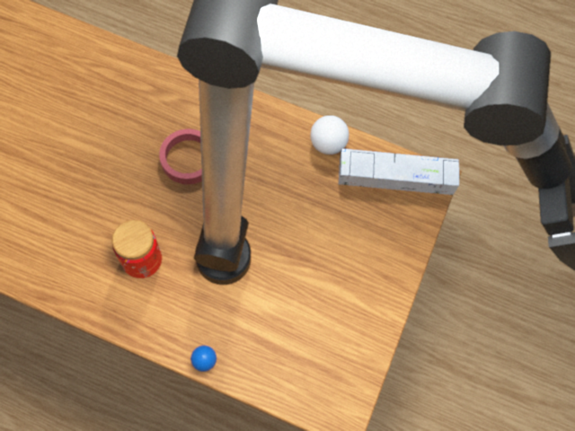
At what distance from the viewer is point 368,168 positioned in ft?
3.917

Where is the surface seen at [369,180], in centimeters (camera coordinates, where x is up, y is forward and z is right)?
(5.9, 120.0, 14.0)

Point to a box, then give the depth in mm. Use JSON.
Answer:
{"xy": [399, 171], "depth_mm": 1194}

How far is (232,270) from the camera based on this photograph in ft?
3.553

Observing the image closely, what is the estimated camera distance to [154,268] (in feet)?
3.694

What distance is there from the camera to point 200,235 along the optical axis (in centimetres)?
106.4

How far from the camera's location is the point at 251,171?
4.022 ft

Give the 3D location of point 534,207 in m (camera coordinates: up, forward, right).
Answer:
(0.023, 2.095, 0.731)

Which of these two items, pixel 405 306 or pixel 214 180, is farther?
pixel 405 306

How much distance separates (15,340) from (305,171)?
1076mm

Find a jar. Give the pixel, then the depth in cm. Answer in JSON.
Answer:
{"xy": [137, 249], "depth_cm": 105.4}

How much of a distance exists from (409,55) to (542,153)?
175mm

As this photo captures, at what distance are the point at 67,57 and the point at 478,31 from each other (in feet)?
4.894

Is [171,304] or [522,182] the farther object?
[522,182]

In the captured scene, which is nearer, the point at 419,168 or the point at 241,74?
the point at 241,74

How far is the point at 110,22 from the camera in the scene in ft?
7.470

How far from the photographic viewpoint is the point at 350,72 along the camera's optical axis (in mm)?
586

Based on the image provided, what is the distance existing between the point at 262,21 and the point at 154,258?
0.606 meters

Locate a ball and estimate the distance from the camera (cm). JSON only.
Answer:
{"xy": [203, 358], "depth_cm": 106.1}

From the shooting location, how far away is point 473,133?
2.074 ft
